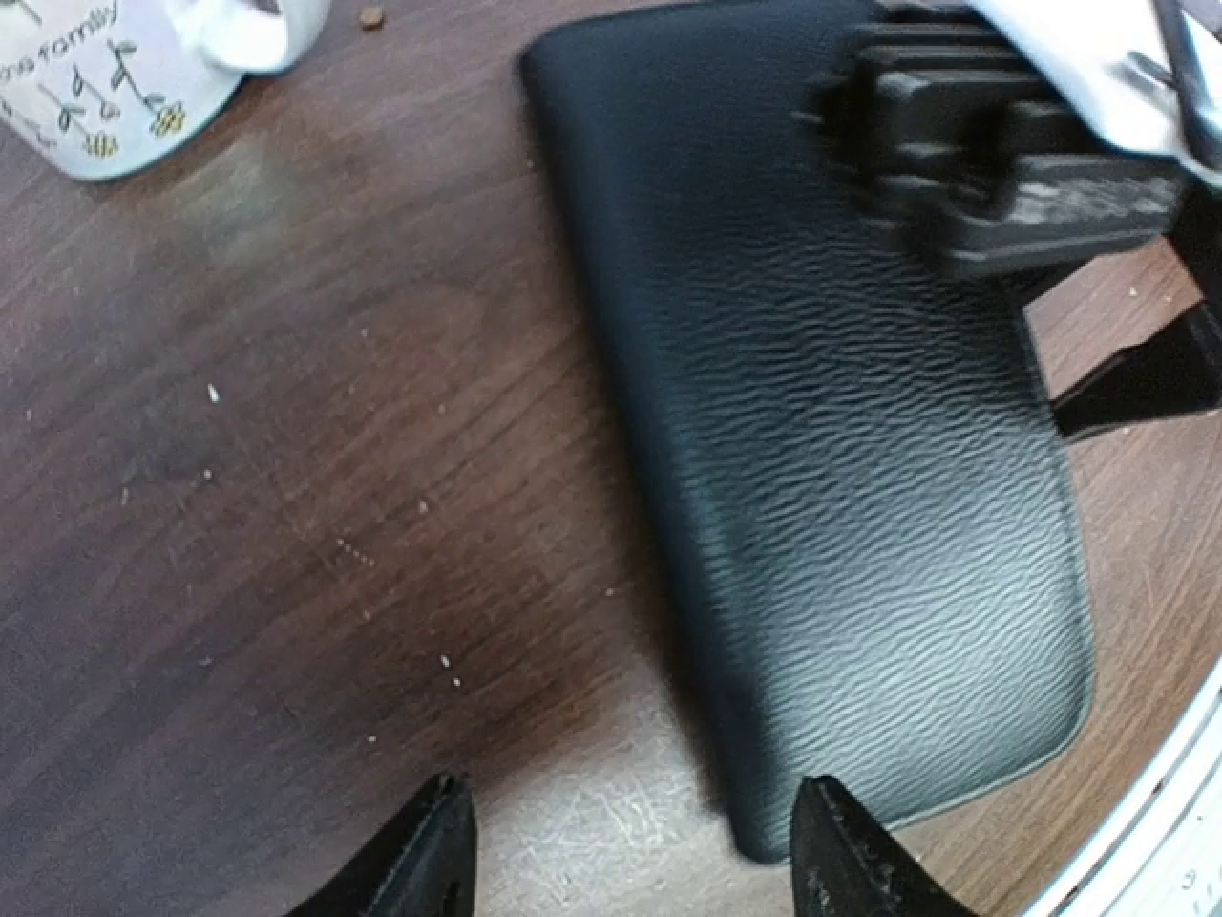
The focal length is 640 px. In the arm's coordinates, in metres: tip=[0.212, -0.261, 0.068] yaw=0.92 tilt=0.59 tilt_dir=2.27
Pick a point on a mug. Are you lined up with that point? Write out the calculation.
Mug: at (163, 75)
Where the gripper would land: (598, 726)
Error right in the image ≈ -0.126 m
Error up in the image ≈ 0.163 m
Image right, in the arm's axes = (cos(yaw), sin(yaw)) = (cos(0.92), sin(0.92)) = (0.606, 0.796)
Image up, in the arm's axes = (-sin(yaw), cos(yaw)) = (-0.796, 0.606)
Move = error right × image right + error up × image up = -0.126 × (0.606, 0.796) + 0.163 × (-0.796, 0.606) = (-0.206, -0.002) m
Goal = tip + move = (0.212, -0.261) + (-0.206, -0.002) = (0.006, -0.263) m
Distance to move = √((-0.206)² + (-0.002)²) = 0.206 m
Lined up (within 0.02 m)? 0.206 ≥ 0.02, so no
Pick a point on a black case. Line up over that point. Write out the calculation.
Black case: at (850, 457)
Where the gripper would land: (598, 726)
Error right in the image ≈ 0.048 m
Error up in the image ≈ 0.062 m
Image right, in the arm's axes = (cos(yaw), sin(yaw)) = (cos(0.92), sin(0.92)) = (0.606, 0.796)
Image up, in the arm's axes = (-sin(yaw), cos(yaw)) = (-0.796, 0.606)
Move = error right × image right + error up × image up = 0.048 × (0.606, 0.796) + 0.062 × (-0.796, 0.606) = (-0.020, 0.076) m
Goal = tip + move = (0.212, -0.261) + (-0.020, 0.076) = (0.192, -0.185) m
Distance to move = √((-0.020)² + 0.076²) = 0.079 m
Lined up before the move (within 0.02 m)? 0.079 ≥ 0.02, so no
